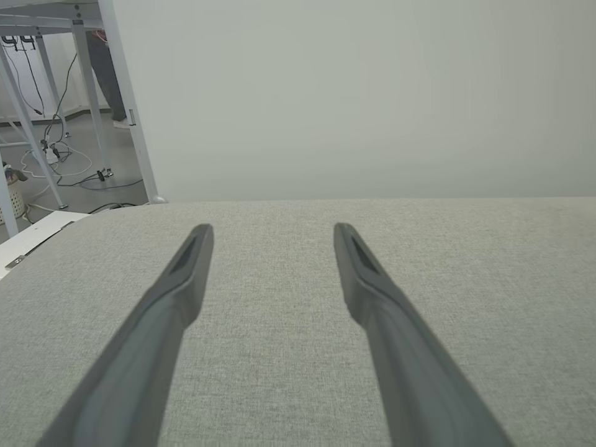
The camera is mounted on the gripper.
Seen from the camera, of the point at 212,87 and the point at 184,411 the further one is the point at 212,87.
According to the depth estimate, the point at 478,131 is 63.8 cm from the camera.
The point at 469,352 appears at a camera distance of 24.2 cm.
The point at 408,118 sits 62.3 cm from the camera.
